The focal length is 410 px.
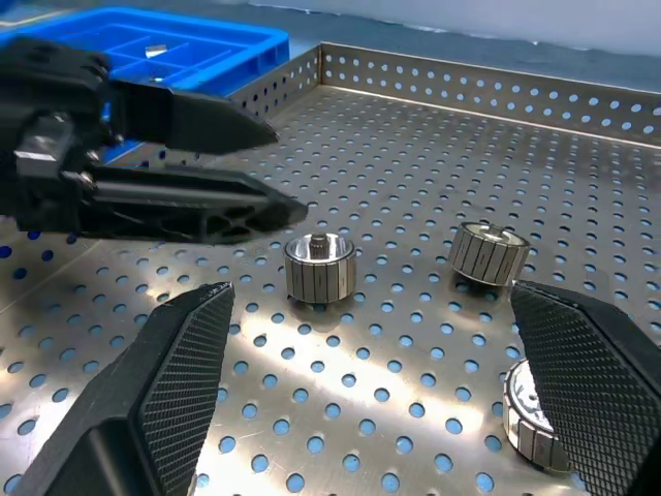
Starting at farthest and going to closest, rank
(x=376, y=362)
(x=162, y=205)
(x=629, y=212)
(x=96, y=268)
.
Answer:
(x=629, y=212) > (x=96, y=268) > (x=376, y=362) > (x=162, y=205)

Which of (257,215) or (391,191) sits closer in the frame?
(257,215)

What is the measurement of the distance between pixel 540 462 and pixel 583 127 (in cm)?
32.1

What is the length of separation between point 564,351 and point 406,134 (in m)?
0.31

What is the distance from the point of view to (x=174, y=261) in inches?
9.52

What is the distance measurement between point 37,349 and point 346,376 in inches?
5.91

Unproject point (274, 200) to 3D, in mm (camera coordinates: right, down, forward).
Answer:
(-19, -18, 151)

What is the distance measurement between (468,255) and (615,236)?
0.12 meters

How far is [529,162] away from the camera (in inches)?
13.03

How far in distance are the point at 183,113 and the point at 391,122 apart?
23.4 cm

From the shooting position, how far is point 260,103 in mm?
365

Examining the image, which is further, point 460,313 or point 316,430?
point 460,313

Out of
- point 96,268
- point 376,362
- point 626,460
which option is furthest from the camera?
point 96,268

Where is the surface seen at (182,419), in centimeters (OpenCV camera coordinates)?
(-2.4, 2.9, 6.9)

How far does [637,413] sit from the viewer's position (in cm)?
6.2

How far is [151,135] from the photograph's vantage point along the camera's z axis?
0.655 ft

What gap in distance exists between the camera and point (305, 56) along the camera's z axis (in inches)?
16.02

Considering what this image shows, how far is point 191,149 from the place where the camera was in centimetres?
20.8

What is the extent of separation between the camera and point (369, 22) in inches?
24.27

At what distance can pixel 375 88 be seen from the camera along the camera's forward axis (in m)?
0.43

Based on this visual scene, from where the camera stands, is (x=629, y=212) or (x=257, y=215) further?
(x=629, y=212)

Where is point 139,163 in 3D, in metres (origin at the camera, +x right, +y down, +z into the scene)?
(-0.120, -0.055, 0.263)

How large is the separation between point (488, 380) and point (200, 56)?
40.7 centimetres
